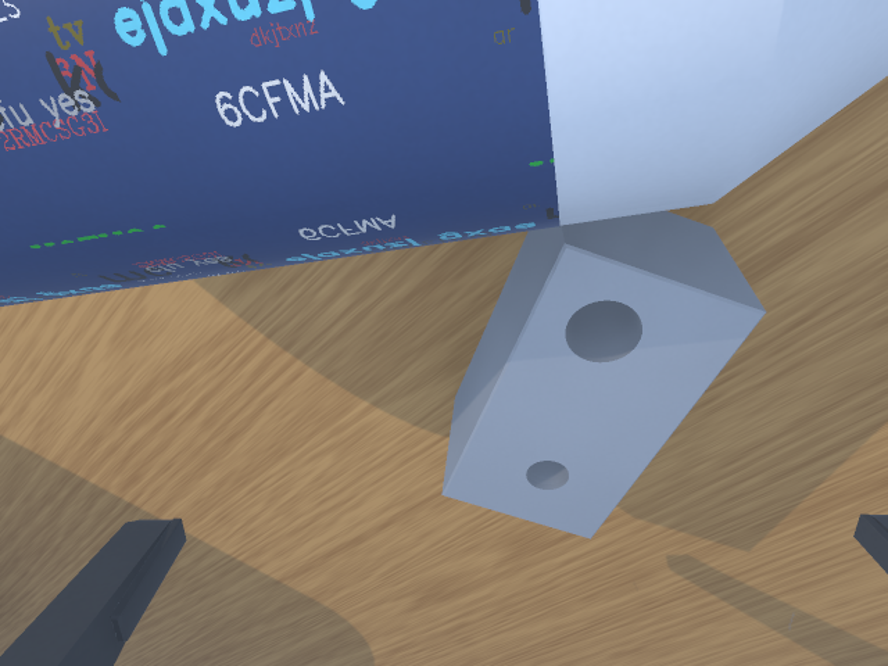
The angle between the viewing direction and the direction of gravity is 35°.
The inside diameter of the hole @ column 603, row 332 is 1.4 centimetres.
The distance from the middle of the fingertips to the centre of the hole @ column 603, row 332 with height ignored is 2.4 centimetres.
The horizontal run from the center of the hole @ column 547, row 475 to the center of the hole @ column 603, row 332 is 3.9 centimetres.
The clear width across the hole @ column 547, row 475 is 0.9 centimetres.
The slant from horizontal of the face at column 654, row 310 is 0°.
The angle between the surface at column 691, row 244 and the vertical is 0°.
